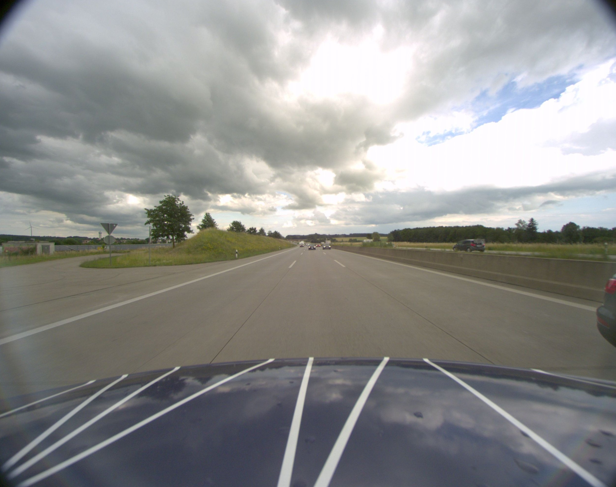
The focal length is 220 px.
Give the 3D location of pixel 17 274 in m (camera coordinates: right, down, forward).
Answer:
(-19.66, 2.12, 15.40)

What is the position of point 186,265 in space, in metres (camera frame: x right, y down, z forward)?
(-10.55, 1.88, 19.55)

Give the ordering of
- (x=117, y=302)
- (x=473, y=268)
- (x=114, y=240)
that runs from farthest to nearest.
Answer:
1. (x=114, y=240)
2. (x=117, y=302)
3. (x=473, y=268)

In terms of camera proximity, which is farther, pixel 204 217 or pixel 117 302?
pixel 204 217

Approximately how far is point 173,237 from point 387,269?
39.6 meters

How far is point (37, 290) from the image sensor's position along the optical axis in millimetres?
9571

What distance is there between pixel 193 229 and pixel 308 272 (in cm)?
3727

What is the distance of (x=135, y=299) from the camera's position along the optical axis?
7.44m

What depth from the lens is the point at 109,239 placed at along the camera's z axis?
19.5 m

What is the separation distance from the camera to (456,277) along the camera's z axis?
9.63 m

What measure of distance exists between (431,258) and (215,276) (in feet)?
39.3

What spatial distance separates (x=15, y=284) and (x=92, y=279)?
2.85 m

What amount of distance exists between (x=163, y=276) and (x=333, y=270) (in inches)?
385

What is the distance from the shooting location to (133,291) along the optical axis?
8828 mm

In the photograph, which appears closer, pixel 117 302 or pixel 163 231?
pixel 117 302

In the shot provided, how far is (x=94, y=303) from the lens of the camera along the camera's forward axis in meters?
7.07

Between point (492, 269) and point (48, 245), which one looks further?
point (48, 245)

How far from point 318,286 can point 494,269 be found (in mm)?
5609

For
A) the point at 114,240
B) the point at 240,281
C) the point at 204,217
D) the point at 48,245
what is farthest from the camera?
the point at 204,217

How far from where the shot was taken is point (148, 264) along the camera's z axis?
66.7 feet

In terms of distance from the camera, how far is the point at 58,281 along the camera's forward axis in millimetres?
11740

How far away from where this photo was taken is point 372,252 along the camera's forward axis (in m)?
24.1

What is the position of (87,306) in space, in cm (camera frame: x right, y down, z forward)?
(-655, 188, 672)
